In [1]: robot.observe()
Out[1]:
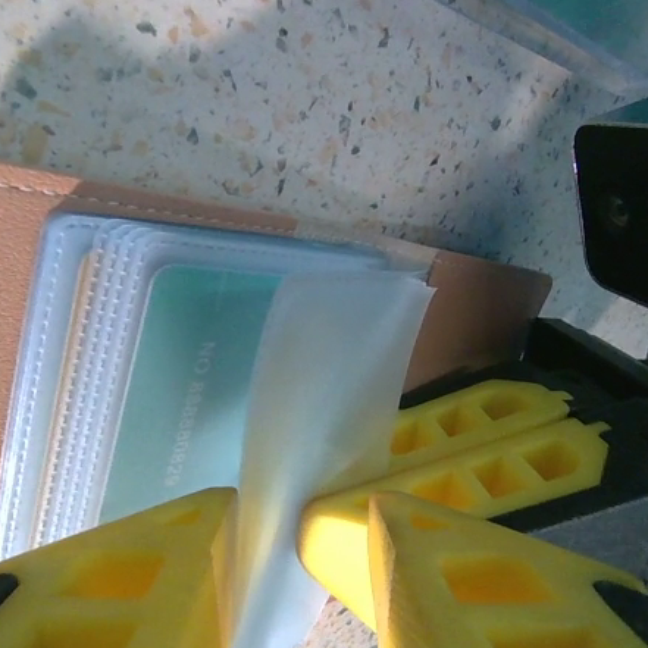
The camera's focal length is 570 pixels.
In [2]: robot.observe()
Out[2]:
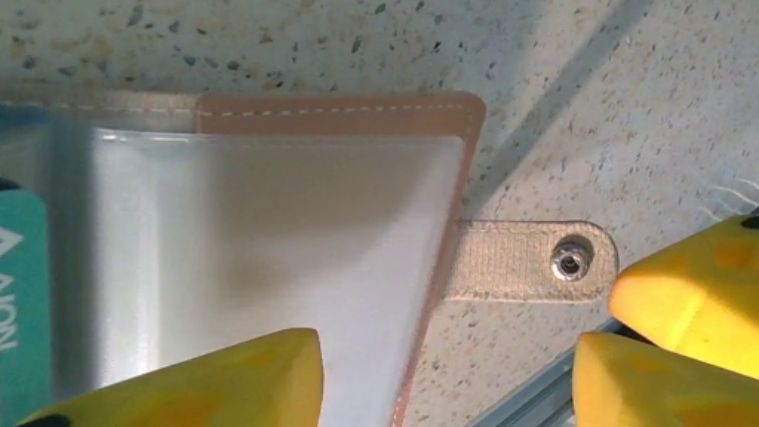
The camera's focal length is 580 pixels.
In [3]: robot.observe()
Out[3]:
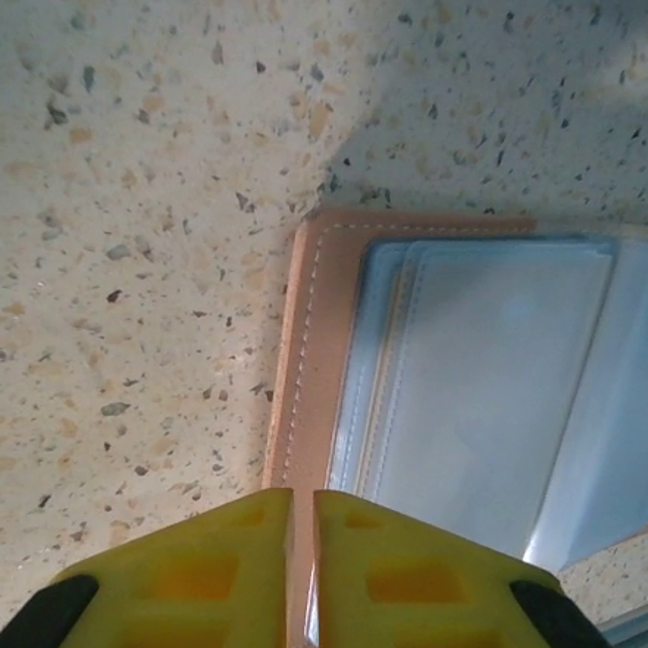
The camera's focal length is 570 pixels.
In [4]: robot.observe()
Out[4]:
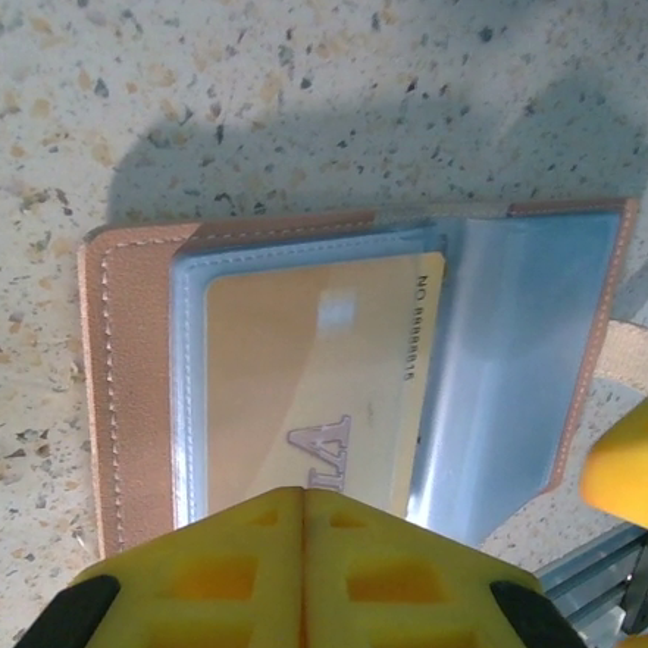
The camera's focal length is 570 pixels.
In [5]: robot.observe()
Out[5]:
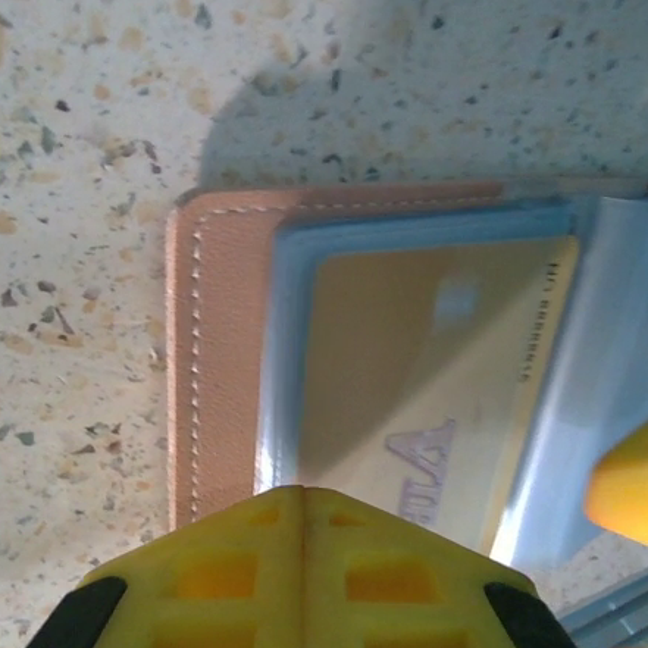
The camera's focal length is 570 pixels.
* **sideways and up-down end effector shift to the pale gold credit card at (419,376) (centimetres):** right: 2.0 / up: 1.6
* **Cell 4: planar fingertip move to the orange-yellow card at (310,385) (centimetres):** right: 0.1 / up: 0.7
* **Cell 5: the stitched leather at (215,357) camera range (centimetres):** 8.7
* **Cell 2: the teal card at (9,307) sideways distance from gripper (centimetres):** left: 5.5
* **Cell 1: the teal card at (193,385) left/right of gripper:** left
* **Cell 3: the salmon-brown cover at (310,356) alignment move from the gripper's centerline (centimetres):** right: 0.1 / up: 1.7
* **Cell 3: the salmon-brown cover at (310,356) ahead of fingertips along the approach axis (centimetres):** 2.3
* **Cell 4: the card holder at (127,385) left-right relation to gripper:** left
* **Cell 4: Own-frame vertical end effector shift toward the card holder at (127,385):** up
